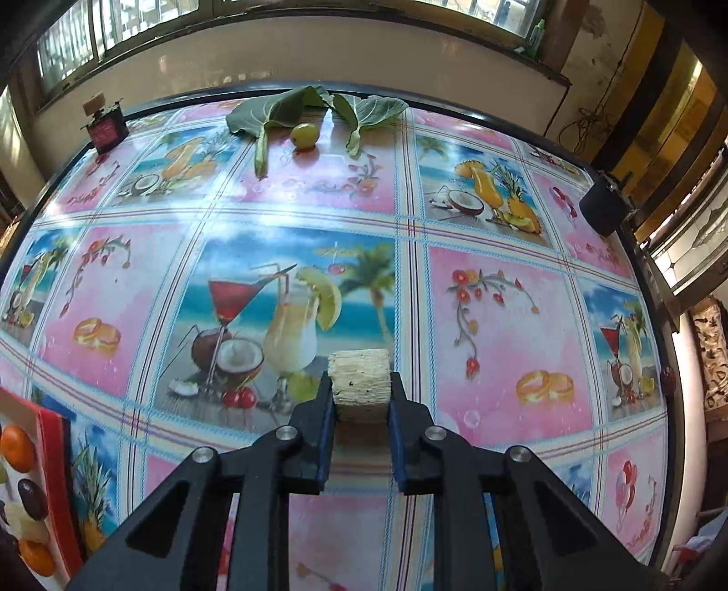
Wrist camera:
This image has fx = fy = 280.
the surface at <402, 82> vs the surface at <428, 459> nearer camera	the surface at <428, 459>
distance the surface at <559, 434> to the surface at <267, 137>	0.325 metres
the surface at <326, 239> range from camera	0.167 metres
farther from viewpoint the surface at <267, 137> vs the surface at <559, 434>	the surface at <267, 137>
the surface at <255, 238> distance from viewpoint	0.162 metres
lens-to-surface at <186, 144> distance	0.209 metres
range the surface at <255, 238> to the surface at <402, 82>	0.963 metres
